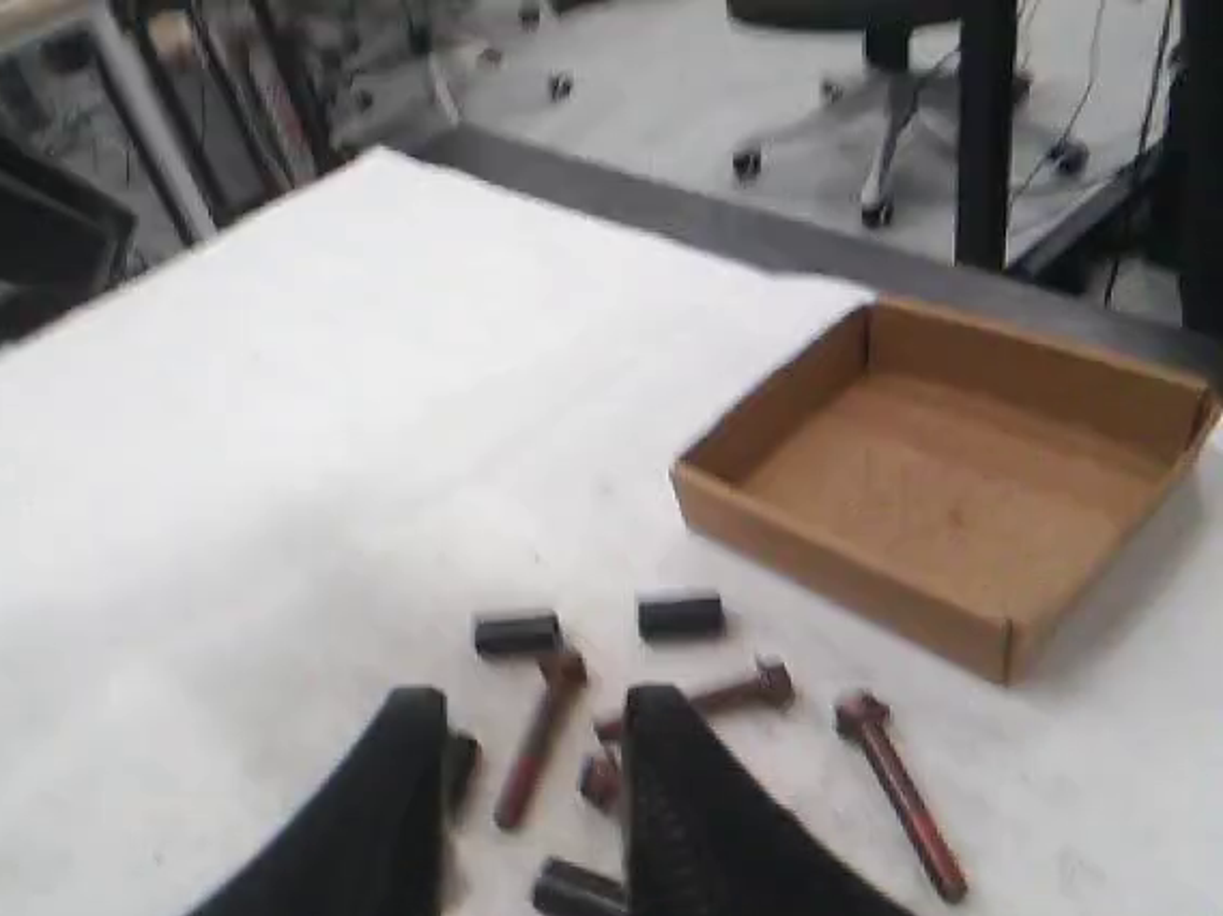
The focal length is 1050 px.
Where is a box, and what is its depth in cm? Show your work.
Position in the image: (837, 564)
Edges: (779, 370), (1124, 545)
Apparent span = sqrt((1124 - 779)^2 + (545 - 370)^2) = 387 px
True span: about 17.0 cm
Distance = focal length * true span / apparent span = 1050 * 17.0 / 387 = 46.1 cm
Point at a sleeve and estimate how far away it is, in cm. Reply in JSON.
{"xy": [680, 616], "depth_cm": 43.3}
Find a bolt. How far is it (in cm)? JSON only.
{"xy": [536, 734], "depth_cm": 41.0}
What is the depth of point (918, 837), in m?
0.344
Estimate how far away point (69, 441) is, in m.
0.658
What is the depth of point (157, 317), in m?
0.755
